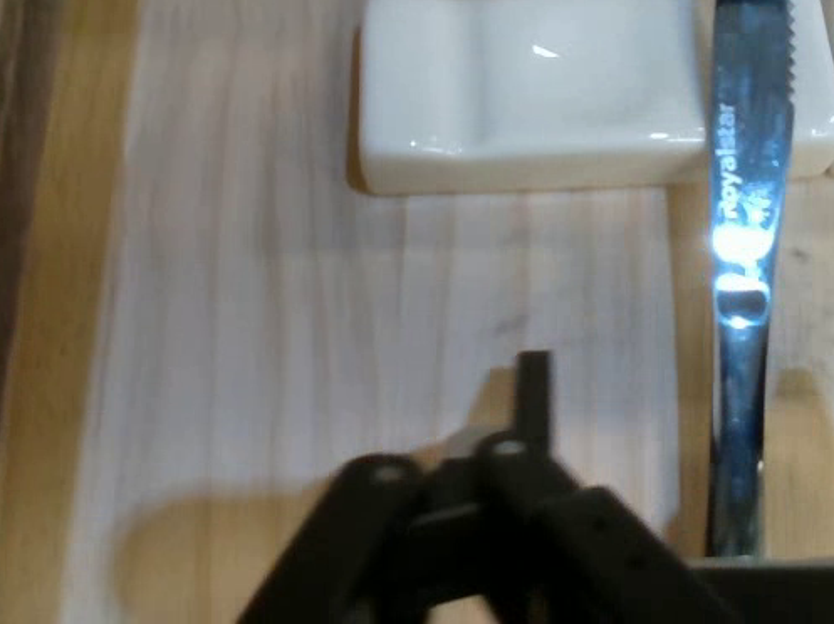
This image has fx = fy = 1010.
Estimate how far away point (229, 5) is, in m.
0.24
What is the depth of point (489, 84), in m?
0.22
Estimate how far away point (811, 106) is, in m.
0.22
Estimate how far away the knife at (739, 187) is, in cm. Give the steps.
True size ≈ 1.6 cm
Edge pixels: (710, 187), (784, 188)
Size in the image = √((784 − 710)² + (188 − 187)²) = 74 px
Depth = focal length × true size / size in the image = 1010 × 1.6 / 74 = 21.8 cm
